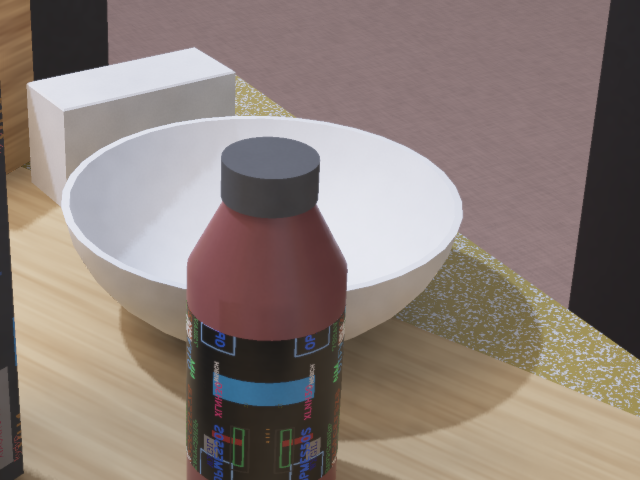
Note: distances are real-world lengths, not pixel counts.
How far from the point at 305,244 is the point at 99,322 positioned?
0.559 ft

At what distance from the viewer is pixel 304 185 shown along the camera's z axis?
458mm

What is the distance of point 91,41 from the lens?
1.008 m

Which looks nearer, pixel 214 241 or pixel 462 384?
pixel 214 241

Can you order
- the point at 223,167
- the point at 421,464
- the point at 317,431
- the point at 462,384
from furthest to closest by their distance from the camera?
the point at 462,384, the point at 421,464, the point at 317,431, the point at 223,167

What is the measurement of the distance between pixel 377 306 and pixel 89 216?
13.2 cm

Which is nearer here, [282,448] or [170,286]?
[282,448]

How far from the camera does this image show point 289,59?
258.8 centimetres

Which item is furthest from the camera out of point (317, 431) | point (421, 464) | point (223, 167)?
point (421, 464)

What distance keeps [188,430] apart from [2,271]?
8.0 centimetres

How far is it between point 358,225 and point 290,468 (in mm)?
185

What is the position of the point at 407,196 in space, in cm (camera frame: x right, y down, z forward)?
(3.7, -1.8, 64.5)

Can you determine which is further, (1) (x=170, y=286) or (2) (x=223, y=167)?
(1) (x=170, y=286)

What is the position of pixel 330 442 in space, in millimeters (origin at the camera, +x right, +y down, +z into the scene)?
(3, 66, 501)

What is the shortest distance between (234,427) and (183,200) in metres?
0.196

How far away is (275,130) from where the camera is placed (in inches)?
26.42

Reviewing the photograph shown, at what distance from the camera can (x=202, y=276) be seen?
1.540 feet

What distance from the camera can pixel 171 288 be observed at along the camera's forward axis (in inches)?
21.29

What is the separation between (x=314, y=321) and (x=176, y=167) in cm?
20.9

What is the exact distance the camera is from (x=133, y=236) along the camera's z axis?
638 mm

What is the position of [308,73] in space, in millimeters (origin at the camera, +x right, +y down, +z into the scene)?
(-19, -274, 2536)

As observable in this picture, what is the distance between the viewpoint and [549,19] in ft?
9.235

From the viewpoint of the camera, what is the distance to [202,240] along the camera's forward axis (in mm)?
476
